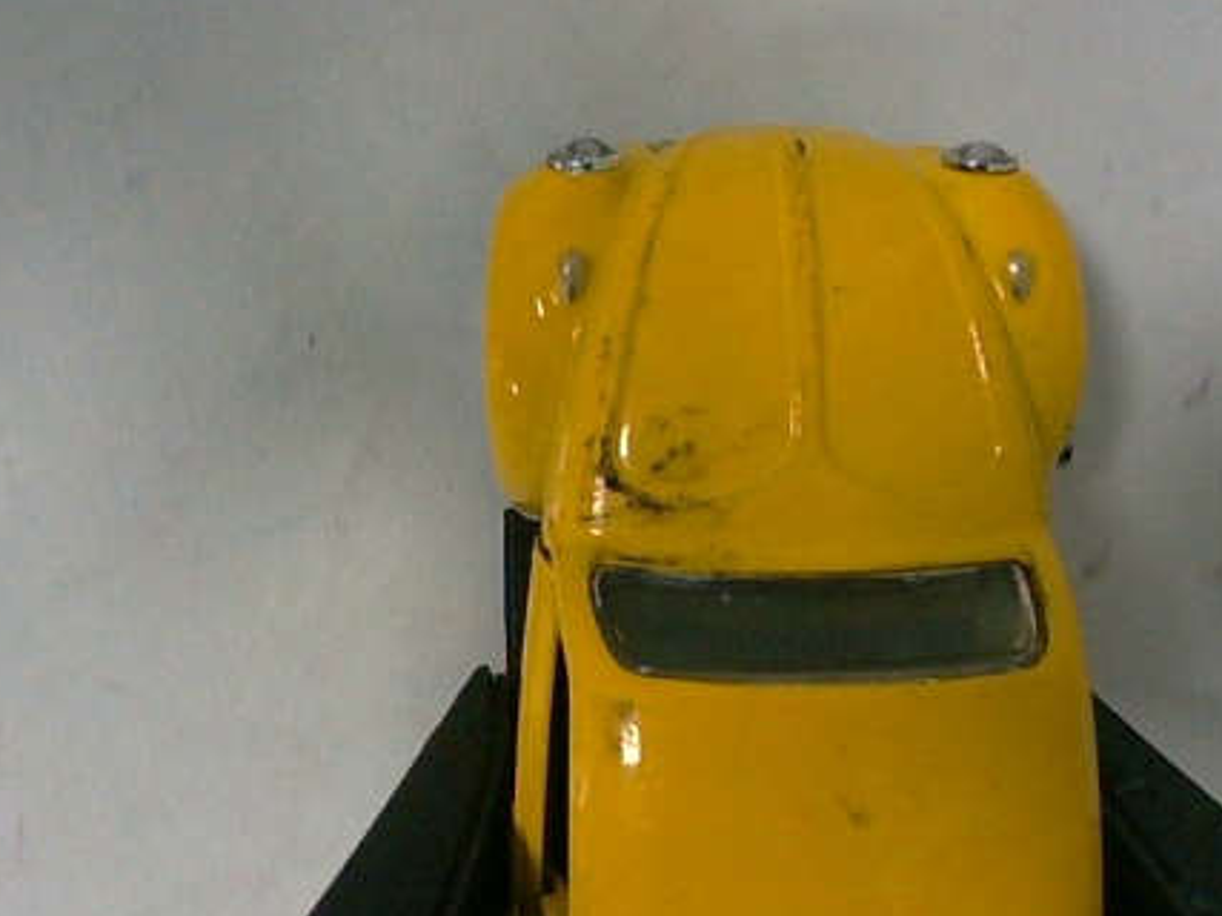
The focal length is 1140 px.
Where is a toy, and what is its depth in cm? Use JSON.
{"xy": [785, 350], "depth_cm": 8.0}
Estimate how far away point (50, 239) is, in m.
0.11
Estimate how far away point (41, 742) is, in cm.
10.8
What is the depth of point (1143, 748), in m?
0.08
